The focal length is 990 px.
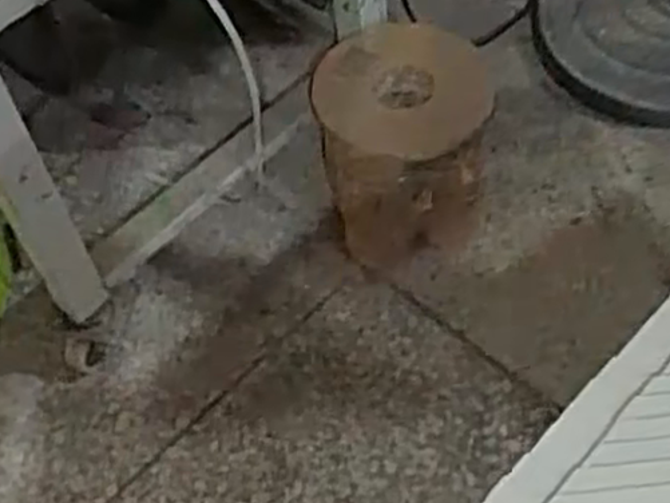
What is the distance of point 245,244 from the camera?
4.797 feet

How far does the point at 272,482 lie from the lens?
1.22 meters

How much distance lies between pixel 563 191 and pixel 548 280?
15.5cm

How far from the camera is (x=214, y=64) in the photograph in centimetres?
165.6

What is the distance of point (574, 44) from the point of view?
5.177 ft

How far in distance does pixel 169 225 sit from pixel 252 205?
0.17 metres

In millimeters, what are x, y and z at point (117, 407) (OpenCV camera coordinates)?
(-282, 201, 1290)

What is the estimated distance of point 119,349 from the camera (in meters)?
1.32

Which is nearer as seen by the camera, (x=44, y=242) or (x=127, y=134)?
(x=44, y=242)

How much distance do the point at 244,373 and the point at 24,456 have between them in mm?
293

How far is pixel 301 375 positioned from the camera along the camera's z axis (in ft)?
4.25

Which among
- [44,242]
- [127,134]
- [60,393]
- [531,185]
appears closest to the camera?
[44,242]

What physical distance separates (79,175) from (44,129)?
0.09 m

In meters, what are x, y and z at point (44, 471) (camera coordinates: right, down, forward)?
(-0.363, 0.275, 1.249)

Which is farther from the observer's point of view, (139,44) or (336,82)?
(139,44)

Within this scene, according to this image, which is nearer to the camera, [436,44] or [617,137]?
[436,44]

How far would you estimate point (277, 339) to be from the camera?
4.403ft

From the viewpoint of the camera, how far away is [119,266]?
1.37m

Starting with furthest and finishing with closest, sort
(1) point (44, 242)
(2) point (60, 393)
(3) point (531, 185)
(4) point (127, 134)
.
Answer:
(4) point (127, 134), (3) point (531, 185), (2) point (60, 393), (1) point (44, 242)

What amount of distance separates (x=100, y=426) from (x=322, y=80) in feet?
1.77

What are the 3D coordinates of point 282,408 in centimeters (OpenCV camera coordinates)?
(-6.7, 20.1, 127.1)

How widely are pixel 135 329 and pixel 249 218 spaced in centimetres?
23.0

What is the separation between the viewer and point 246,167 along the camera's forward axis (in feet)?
4.33
